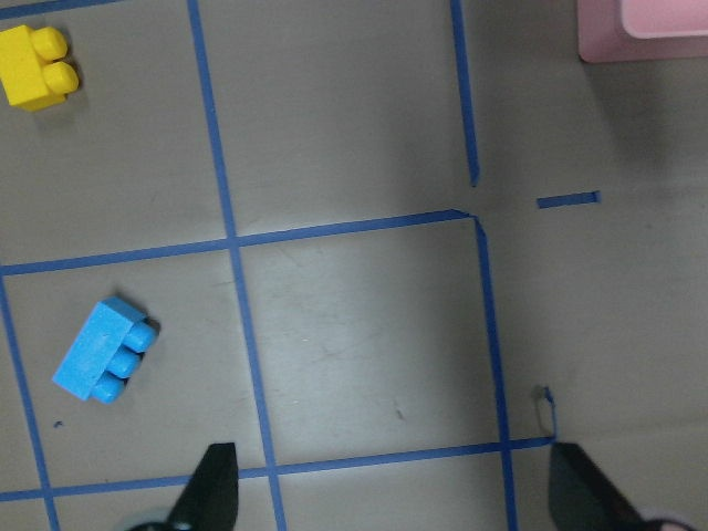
Q1. Give the 3D distance separating the surface at (257, 65) and the surface at (86, 240). Use a full sentence.
A1. The actual distance between the surface at (257, 65) and the surface at (86, 240) is close to 9.3 inches.

Q2. How far into the scene is the surface at (257, 65), counting from the camera? Use a full sentence.
A2. From the look of it, the surface at (257, 65) is 18.8 inches from the camera.

Q3. Estimate depth: the surface at (86, 240). Use a full sentence.
A3. The estimated depth of the surface at (86, 240) from the camera is 19.8 inches.

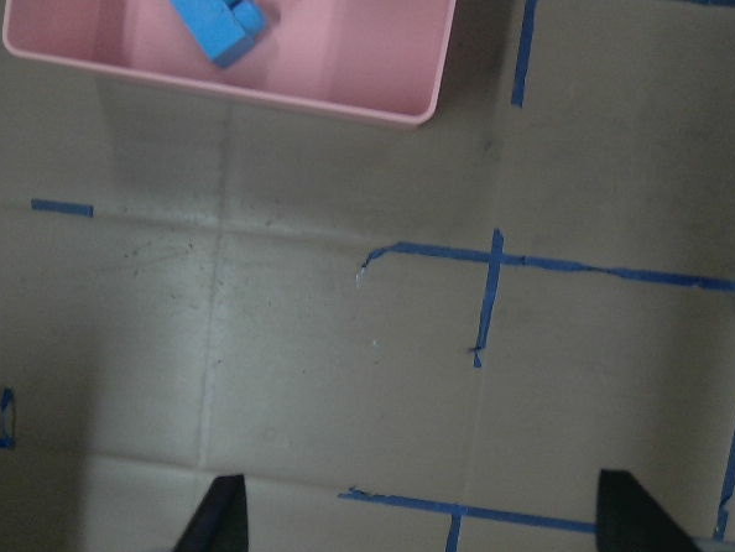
Q4. Give the 3D distance separating the surface at (606, 72) and the surface at (378, 333). Use a full sentence.
A4. The actual distance between the surface at (606, 72) and the surface at (378, 333) is close to 11.8 inches.

Q5. How far into the scene is the surface at (699, 353), counting from the camera? Use a full sentence.
A5. From the look of it, the surface at (699, 353) is 19.8 inches from the camera.

Q6. Estimate depth: the surface at (149, 180). Use a full sentence.
A6. The estimated depth of the surface at (149, 180) from the camera is 20.8 inches.

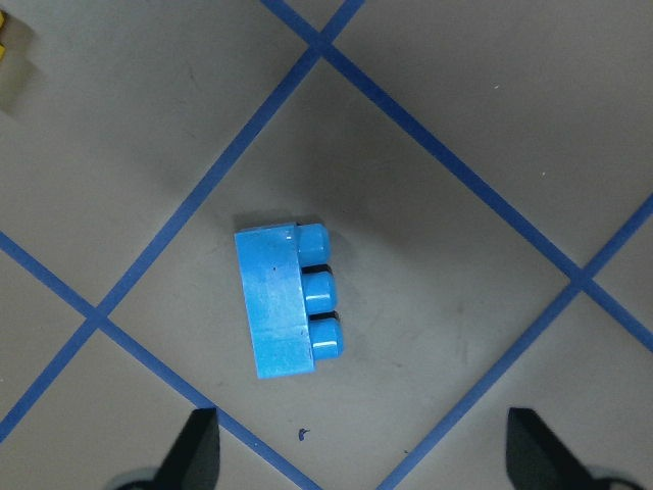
Q7. Give the 3D distance separating the surface at (446, 133) and the surface at (535, 376). Use a full sentence.
A7. The actual distance between the surface at (446, 133) and the surface at (535, 376) is close to 7.1 inches.

Q8. How far into the scene is the surface at (535, 376), counting from the camera? Use a full sentence.
A8. From the look of it, the surface at (535, 376) is 13.1 inches from the camera.

Q9. Estimate depth: the surface at (334, 192). Use a full sentence.
A9. The estimated depth of the surface at (334, 192) from the camera is 12.4 inches.

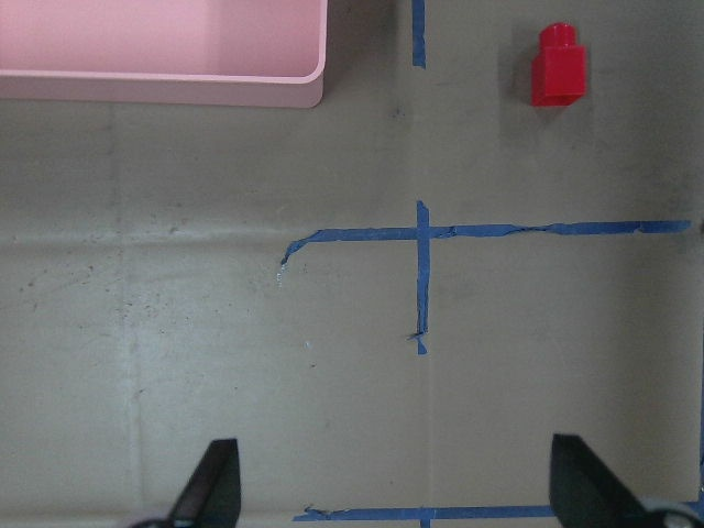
Q10. Give the 3D distance separating the surface at (63, 449) and the surface at (248, 35). Use a full sentence.
A10. The actual distance between the surface at (63, 449) and the surface at (248, 35) is close to 15.0 inches.

Q11. How far into the scene is the surface at (391, 179), counting from the camera? Use a full sentence.
A11. From the look of it, the surface at (391, 179) is 16.5 inches from the camera.

Q12. Estimate depth: the surface at (79, 136). Use a full sentence.
A12. The estimated depth of the surface at (79, 136) from the camera is 16.5 inches.

